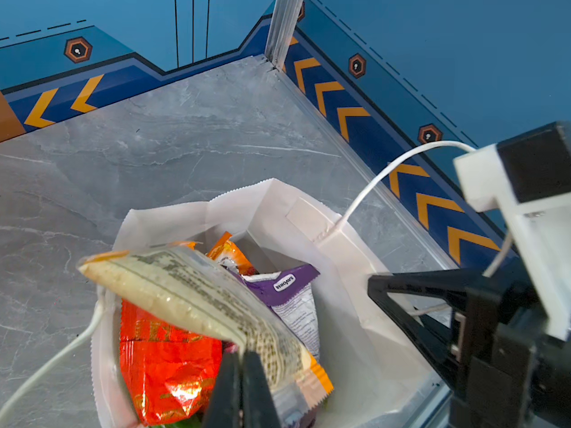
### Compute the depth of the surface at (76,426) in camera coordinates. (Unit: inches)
13.9 inches

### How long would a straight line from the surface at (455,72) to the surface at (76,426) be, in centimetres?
71.7 centimetres

